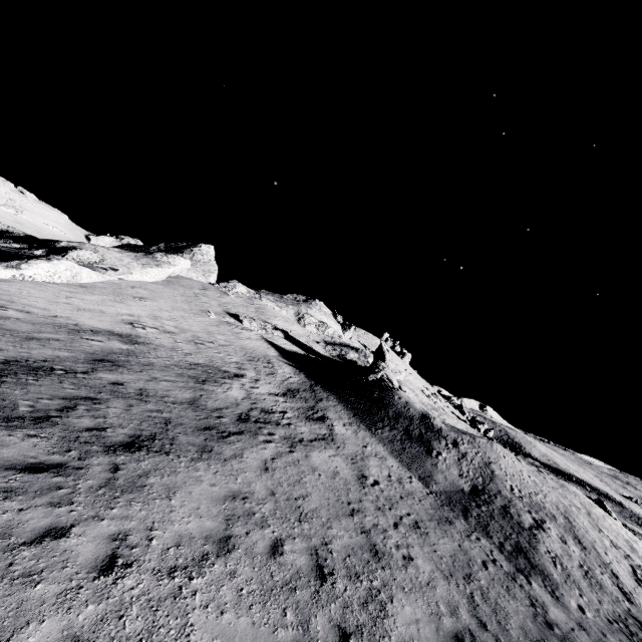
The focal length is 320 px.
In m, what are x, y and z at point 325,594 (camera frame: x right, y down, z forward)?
(0.09, 5.41, 6.35)

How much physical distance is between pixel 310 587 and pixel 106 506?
14.0 ft

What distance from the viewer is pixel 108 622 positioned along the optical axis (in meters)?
4.23

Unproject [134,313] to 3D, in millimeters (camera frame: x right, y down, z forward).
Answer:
(-12626, -510, 21781)

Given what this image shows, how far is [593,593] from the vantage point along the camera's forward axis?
439 inches

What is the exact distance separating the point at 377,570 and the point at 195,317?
947 inches

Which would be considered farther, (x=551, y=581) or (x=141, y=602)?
(x=551, y=581)

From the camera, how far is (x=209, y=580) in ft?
18.2

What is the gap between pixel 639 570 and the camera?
14.9 metres

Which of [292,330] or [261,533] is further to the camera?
[292,330]

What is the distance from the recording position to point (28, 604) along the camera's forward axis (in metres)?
4.02

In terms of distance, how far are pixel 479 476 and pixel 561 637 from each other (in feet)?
31.3

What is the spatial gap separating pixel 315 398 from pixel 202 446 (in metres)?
11.9

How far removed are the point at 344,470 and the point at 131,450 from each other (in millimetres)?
7997

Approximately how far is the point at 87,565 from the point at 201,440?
5.86 meters

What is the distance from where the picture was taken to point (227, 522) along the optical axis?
7242 mm

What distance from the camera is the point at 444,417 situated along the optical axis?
34156mm

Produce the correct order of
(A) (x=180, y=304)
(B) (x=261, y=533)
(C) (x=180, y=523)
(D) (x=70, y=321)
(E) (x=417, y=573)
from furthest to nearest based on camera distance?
(A) (x=180, y=304) → (D) (x=70, y=321) → (E) (x=417, y=573) → (B) (x=261, y=533) → (C) (x=180, y=523)

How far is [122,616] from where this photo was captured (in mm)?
4371

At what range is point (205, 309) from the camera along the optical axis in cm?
3111

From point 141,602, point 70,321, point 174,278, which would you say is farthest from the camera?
point 174,278

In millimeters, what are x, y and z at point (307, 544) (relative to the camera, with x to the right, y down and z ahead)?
(-322, 5304, 7629)
